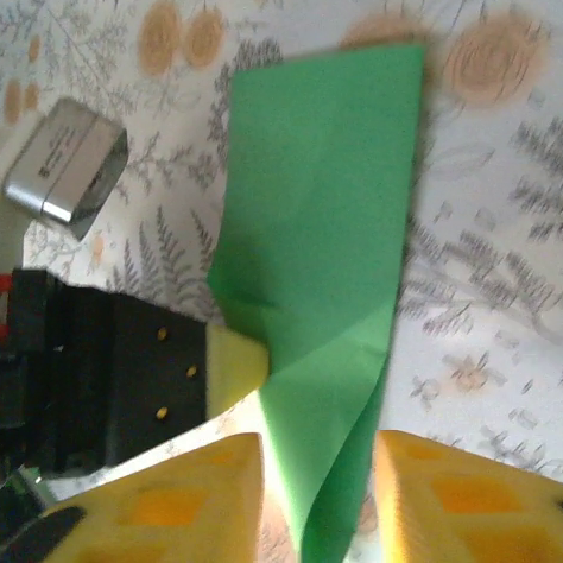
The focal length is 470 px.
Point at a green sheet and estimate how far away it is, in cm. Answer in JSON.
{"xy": [305, 271], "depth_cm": 18.7}
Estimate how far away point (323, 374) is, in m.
0.18
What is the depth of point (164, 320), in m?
0.16
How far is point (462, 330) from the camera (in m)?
0.15
